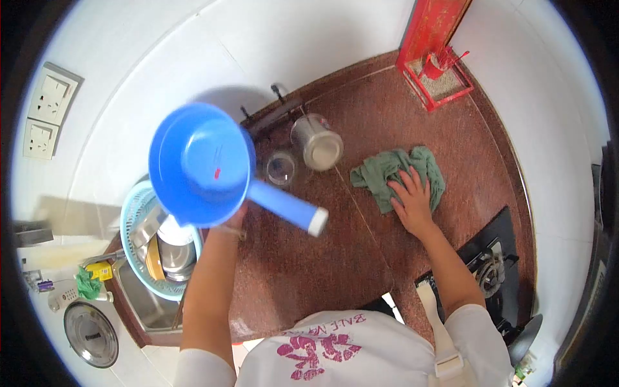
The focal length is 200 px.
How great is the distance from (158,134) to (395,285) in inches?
23.47

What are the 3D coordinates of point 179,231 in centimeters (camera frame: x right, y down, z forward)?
(-31.4, 9.2, 38.3)

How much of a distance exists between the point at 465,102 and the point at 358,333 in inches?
26.25

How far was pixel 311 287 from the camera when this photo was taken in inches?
18.32

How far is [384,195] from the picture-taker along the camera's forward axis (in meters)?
0.44

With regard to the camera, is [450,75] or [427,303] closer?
[427,303]

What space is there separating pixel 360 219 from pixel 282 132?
0.938 feet

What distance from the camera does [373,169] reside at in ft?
1.40

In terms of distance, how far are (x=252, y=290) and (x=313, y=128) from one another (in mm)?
443

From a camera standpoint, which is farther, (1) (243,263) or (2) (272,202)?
(1) (243,263)

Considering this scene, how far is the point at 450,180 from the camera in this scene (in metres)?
0.44

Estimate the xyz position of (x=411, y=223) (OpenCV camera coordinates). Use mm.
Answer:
(218, 71, 403)

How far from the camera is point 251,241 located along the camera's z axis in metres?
0.48

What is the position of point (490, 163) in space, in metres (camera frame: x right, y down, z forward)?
(0.534, -0.086, 0.417)

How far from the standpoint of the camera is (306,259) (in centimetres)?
47.0

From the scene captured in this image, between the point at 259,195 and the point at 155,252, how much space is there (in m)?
0.33

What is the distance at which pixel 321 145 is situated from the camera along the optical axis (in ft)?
1.10

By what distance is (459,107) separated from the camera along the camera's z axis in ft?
1.43

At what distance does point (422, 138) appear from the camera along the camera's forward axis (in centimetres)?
45.2

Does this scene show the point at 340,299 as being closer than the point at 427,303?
No

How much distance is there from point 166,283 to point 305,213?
478 mm
